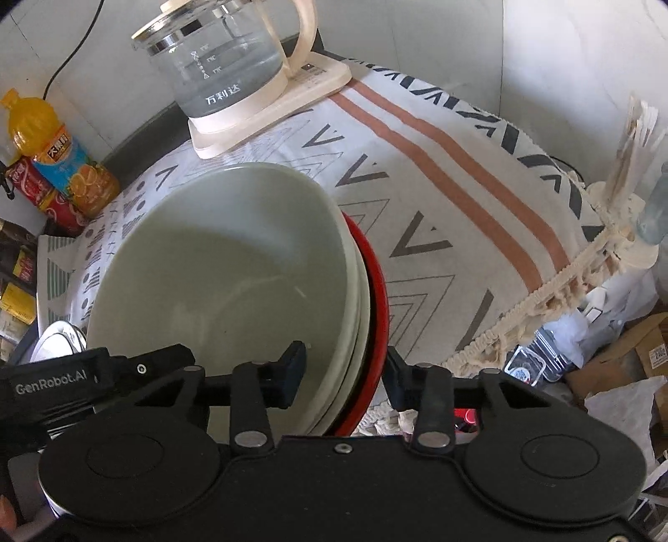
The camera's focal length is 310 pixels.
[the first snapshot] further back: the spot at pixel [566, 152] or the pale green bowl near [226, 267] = the spot at pixel [566, 152]
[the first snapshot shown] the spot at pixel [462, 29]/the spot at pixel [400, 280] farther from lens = the spot at pixel [462, 29]
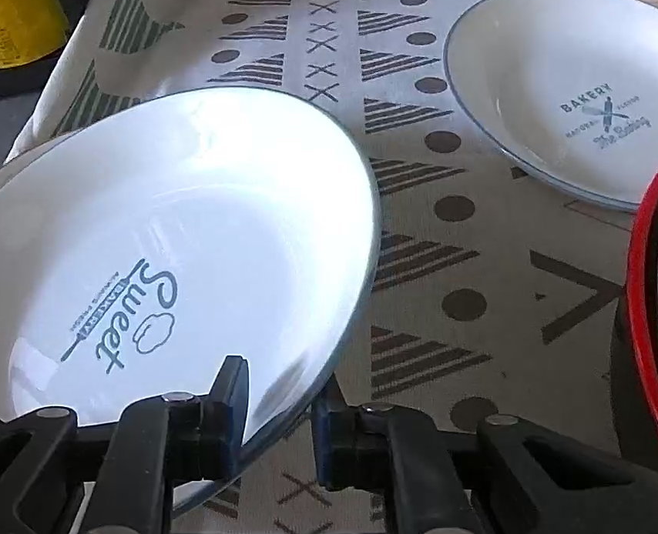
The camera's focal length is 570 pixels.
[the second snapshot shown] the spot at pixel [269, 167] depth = 8 inches
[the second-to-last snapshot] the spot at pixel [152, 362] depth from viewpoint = 4 inches
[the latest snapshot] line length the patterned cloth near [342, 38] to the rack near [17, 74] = 9 inches
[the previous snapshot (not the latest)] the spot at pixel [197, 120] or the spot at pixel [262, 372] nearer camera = the spot at pixel [262, 372]
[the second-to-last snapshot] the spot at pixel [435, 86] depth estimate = 12 inches
